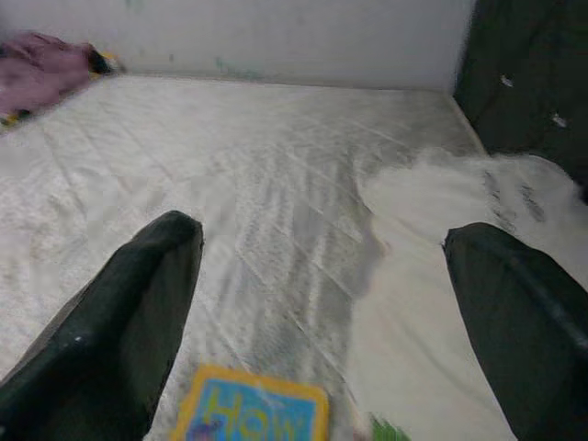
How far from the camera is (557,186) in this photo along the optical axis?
52.1 centimetres

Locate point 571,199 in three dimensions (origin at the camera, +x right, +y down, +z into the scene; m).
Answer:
(0.372, -0.022, 0.498)

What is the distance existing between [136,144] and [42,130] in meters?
0.317

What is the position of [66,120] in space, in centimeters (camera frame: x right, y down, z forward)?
(-67.9, -28.7, 112.0)

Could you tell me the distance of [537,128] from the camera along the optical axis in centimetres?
70.3

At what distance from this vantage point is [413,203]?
0.528 metres

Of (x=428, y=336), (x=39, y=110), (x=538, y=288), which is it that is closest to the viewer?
(x=538, y=288)

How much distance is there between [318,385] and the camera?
0.462 metres

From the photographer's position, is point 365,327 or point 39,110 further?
point 39,110

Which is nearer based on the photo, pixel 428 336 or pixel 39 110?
pixel 428 336

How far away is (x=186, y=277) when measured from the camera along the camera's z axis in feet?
0.299

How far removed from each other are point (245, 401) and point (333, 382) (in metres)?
0.109

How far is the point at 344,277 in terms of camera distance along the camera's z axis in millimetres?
609

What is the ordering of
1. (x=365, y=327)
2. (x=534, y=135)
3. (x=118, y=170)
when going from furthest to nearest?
(x=118, y=170)
(x=534, y=135)
(x=365, y=327)

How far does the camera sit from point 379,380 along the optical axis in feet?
1.143

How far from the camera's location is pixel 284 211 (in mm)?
747

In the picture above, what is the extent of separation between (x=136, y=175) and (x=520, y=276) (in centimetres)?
89.1

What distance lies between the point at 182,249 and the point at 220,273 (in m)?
0.538

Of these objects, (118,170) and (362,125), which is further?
(362,125)

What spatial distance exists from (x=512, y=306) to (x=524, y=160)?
2.006 feet

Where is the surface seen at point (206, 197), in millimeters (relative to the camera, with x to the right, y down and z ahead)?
(-183, -41, 786)

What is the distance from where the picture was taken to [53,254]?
0.642 m

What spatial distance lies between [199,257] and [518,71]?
36.36 inches
